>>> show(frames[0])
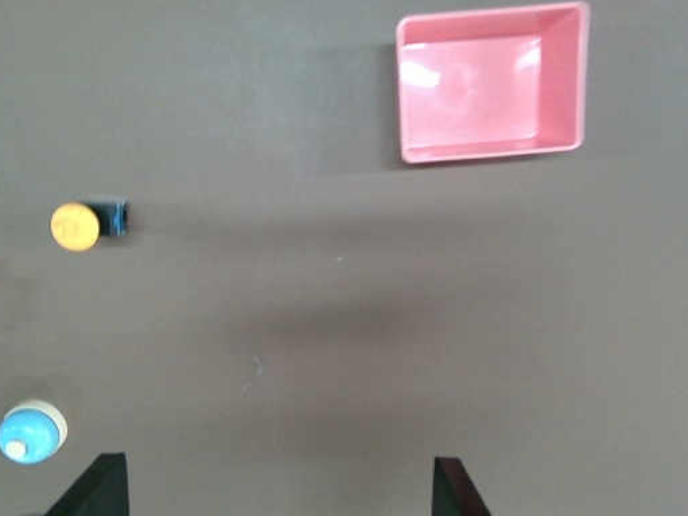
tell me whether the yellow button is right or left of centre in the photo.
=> left
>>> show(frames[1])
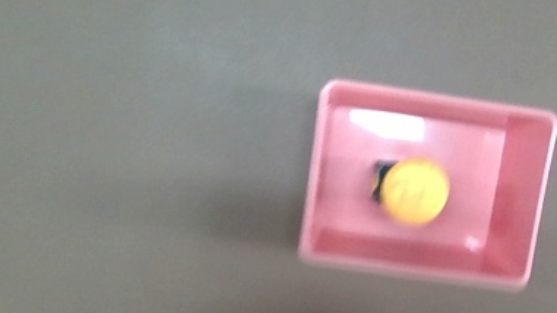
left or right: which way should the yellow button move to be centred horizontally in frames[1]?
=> left
